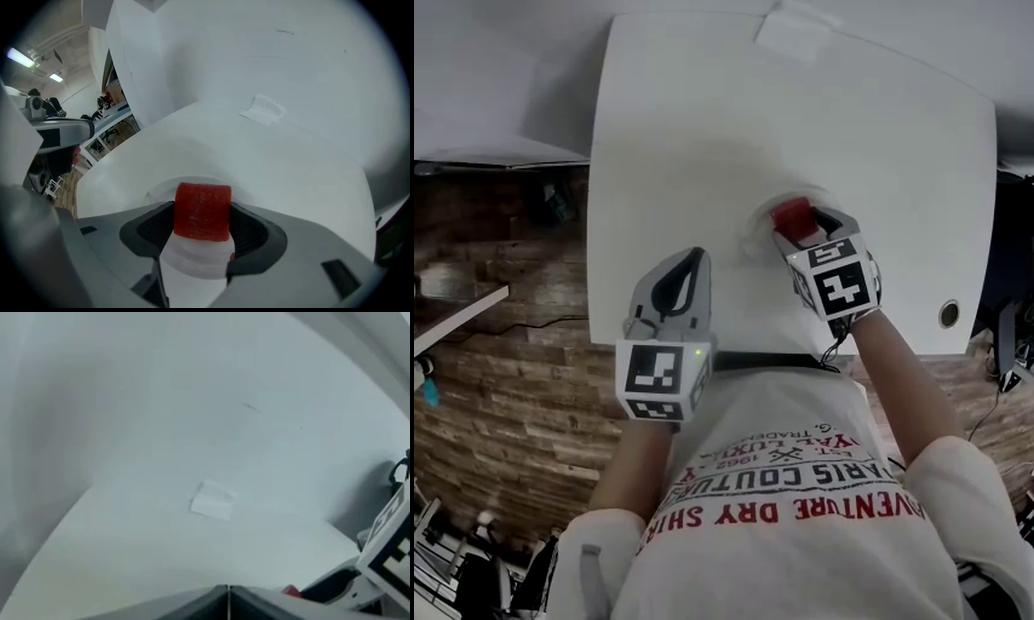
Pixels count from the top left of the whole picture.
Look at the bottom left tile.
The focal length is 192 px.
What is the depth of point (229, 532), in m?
0.426
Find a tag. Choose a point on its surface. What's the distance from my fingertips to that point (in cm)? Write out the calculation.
Where the fingertips would meet: at (246, 581), depth ≈ 11.0 cm
Tag: at (211, 501), depth ≈ 52.0 cm
Forward = object depth − fingertip depth = 52.0 − 11.0 = 41.0 cm
Right of the fingertips ≈ -6.7 cm
Down from the fingertips ≈ -2.8 cm
Distance = √(forward² + right² + down²) = √(41.0² + (-6.7)² + (-2.8)²) = 41.6 cm
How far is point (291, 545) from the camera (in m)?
0.459
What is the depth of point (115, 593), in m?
0.195
